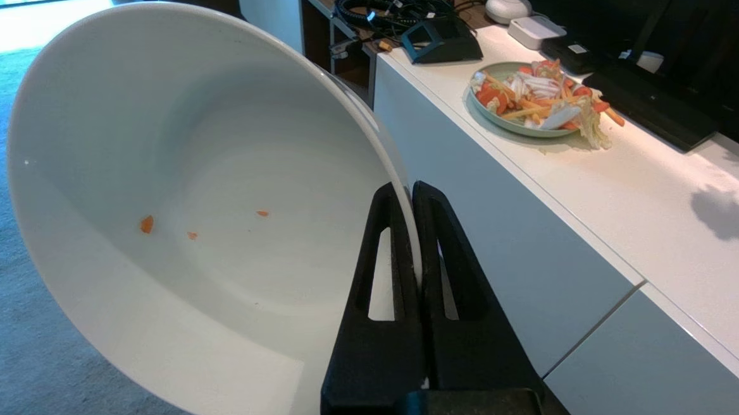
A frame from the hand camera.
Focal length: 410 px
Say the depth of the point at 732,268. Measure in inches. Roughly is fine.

19 in

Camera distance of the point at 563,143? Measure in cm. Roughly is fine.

61 cm

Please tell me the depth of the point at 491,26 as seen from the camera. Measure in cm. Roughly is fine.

87 cm

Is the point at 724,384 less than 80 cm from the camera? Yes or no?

yes

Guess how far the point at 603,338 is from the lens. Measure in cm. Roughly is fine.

52 cm

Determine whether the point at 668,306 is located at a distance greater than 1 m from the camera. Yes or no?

no

